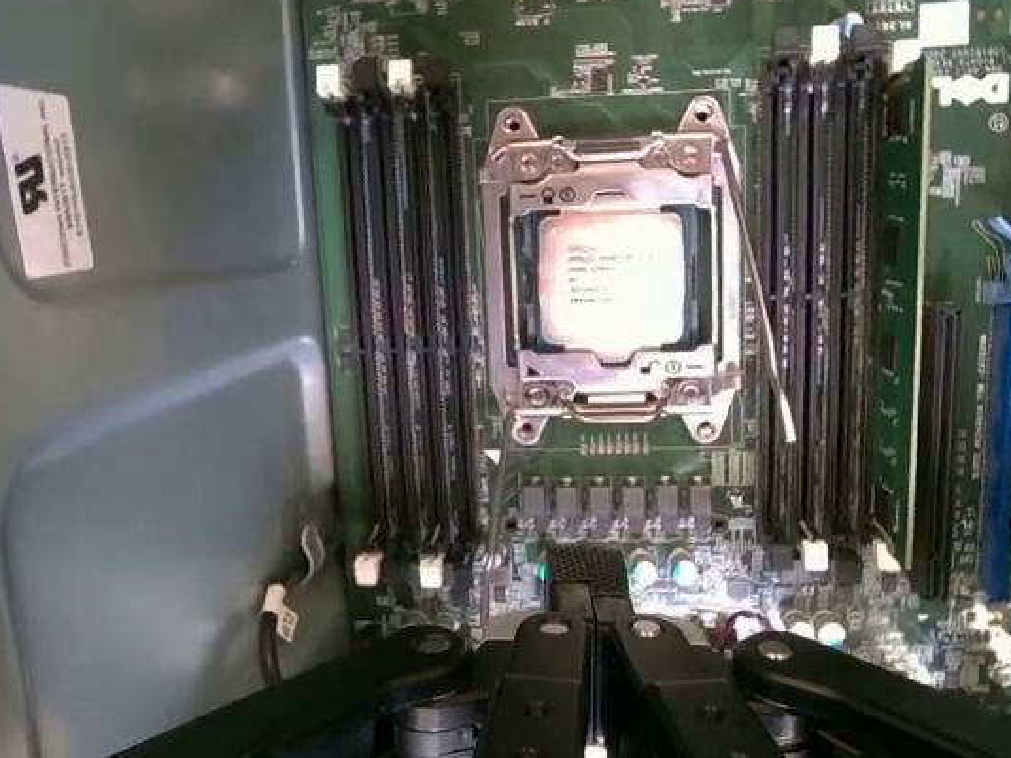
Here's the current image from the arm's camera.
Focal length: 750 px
Someone wants to drag the motherboard near (722, 184) to the white sticker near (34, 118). Do they drag it right or left in the picture? Answer: left
Is the motherboard near (722, 184) a place that the white sticker reaches by moving closer to the camera or farther from the camera? Answer: farther
